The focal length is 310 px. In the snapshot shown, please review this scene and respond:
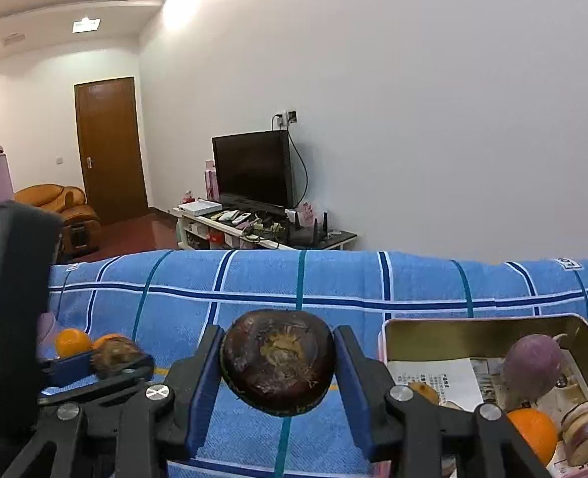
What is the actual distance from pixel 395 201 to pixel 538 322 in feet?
3.979

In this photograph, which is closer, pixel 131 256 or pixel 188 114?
pixel 131 256

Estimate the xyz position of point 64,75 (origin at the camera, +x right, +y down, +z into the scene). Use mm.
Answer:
(-3003, -2247, 2850)

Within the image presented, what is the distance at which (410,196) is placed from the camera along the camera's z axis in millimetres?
1294

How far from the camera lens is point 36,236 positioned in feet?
0.257

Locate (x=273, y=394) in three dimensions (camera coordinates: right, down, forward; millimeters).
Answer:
(-6, 49, 89)

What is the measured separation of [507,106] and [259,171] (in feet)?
4.502

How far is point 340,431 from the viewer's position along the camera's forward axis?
0.569ft

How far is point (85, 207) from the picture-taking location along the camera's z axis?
2899 millimetres

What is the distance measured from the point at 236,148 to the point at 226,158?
140 millimetres

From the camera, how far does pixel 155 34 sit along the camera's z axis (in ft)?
9.582

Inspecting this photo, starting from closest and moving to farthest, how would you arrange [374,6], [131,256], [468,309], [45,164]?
[468,309]
[131,256]
[374,6]
[45,164]

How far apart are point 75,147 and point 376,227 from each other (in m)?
3.892

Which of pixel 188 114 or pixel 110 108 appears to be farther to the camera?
pixel 110 108

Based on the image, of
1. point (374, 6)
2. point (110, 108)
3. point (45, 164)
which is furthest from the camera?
point (110, 108)

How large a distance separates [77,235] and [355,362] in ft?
10.864

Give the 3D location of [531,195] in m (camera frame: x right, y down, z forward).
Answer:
(0.876, -0.169, 0.884)

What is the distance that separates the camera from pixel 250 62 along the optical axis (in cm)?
183.9

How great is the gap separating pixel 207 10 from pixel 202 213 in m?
1.797

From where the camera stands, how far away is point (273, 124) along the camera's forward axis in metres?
1.801

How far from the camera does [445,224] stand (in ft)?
3.925

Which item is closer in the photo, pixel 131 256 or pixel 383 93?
pixel 131 256

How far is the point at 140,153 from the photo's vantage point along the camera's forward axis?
387.7cm
